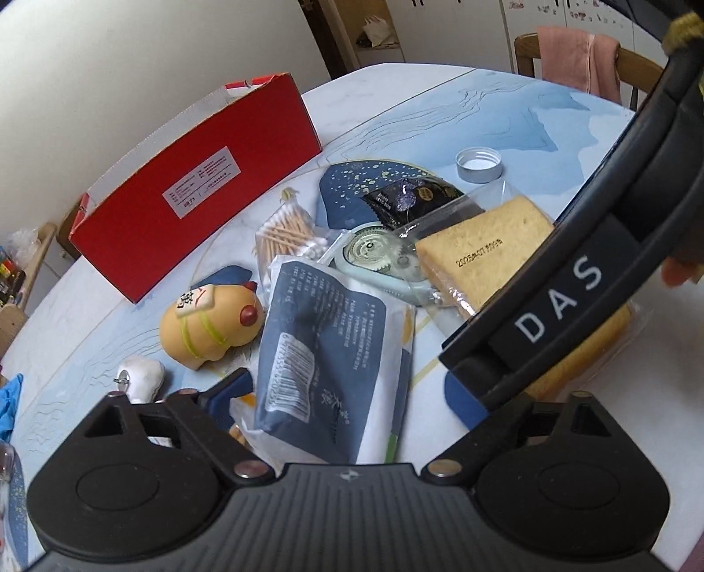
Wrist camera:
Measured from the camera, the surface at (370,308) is 16.1 cm away.
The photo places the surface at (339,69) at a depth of 278.7 cm.
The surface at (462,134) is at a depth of 30.5 cm.
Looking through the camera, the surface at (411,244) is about 19.9 cm away.
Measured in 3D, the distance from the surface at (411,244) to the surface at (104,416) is 18.1 cm.
